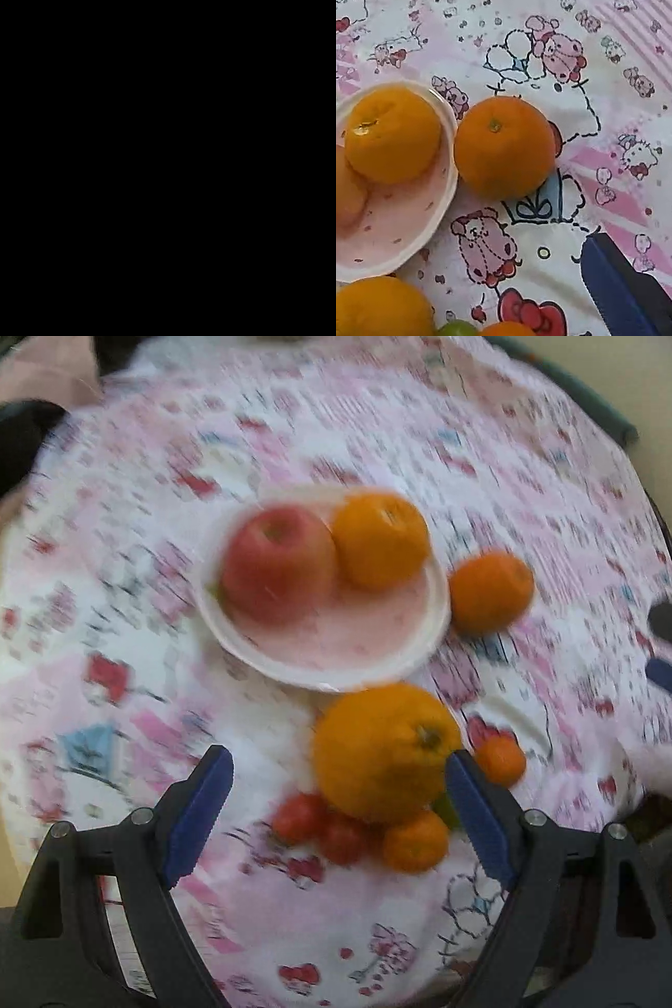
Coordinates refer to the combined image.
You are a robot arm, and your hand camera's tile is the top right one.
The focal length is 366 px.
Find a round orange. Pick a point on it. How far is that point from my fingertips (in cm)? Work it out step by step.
Where the fingertips would meet: at (454, 240), depth ~ 12.9 cm
Round orange: at (393, 134), depth ~ 27.8 cm
Forward = object depth - fingertip depth = 27.8 - 12.9 = 14.9 cm
Right of the fingertips ~ -4.6 cm
Down from the fingertips ~ -4.0 cm
Distance = sqrt(forward**2 + right**2 + down**2) = sqrt(14.9**2 + (-4.6)**2 + (-4.0)**2) = 16.1 cm
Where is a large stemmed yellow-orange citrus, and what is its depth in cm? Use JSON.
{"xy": [375, 329], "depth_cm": 20.1}
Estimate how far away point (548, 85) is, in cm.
29.6
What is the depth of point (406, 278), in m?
0.282
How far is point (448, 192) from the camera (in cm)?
27.6
